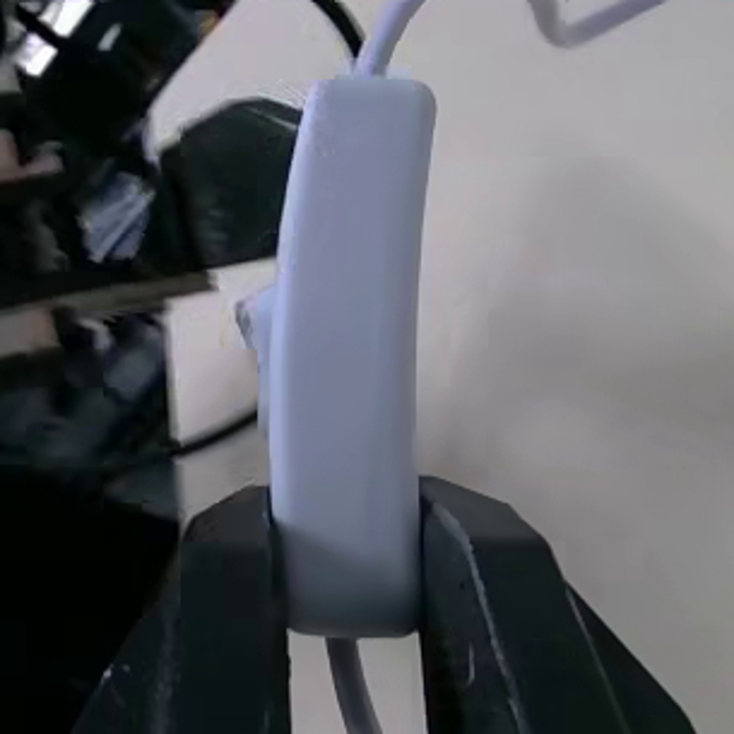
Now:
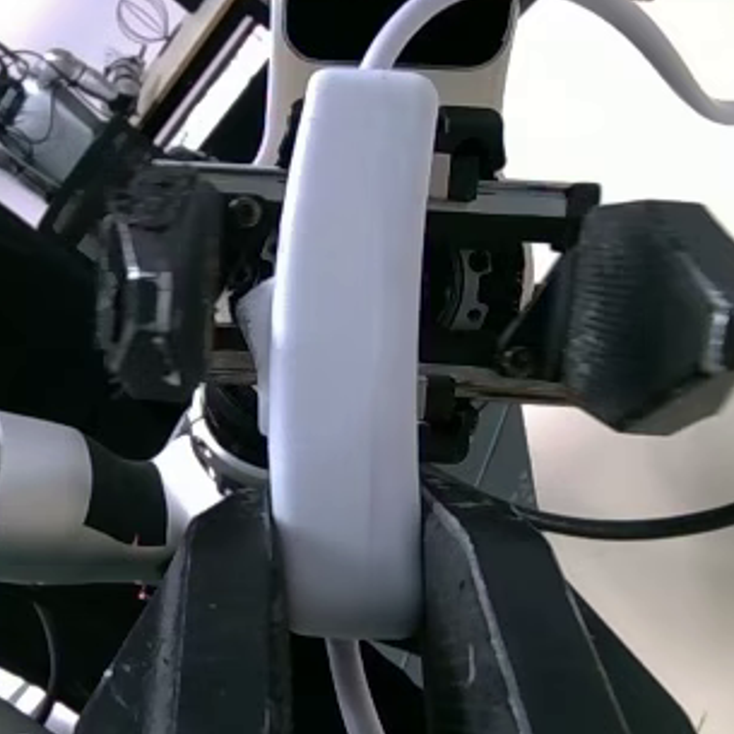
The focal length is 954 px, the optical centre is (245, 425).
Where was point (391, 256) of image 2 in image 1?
moved
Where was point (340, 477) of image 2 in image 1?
moved
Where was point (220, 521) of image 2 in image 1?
on the gripper
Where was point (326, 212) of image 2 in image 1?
moved
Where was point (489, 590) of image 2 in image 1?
on the gripper
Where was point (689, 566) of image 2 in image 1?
hidden
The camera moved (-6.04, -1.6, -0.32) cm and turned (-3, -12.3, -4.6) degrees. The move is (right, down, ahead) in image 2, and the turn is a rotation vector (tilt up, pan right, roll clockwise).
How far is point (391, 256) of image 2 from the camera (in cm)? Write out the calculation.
Same point in image 1: it moved, so can't triangulate
Estimated depth ≈ 8.5 cm
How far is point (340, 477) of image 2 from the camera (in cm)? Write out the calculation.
Same point in image 1: it moved, so can't triangulate
Estimated depth ≈ 8.4 cm
